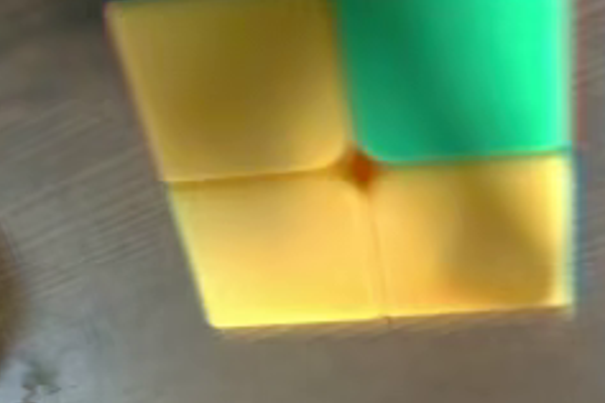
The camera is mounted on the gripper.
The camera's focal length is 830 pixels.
**What's the grasp width for the block @ (476,218)? Use a full sentence.**
The physical width of the block @ (476,218) comes out to 23 millimetres.

**Length of the straight line joining the multicoloured puzzle cube @ (340,8) and the block @ (476,218)? Use a full sentence.**
Taking depth into account, the multicoloured puzzle cube @ (340,8) and the block @ (476,218) are 30 millimetres apart.

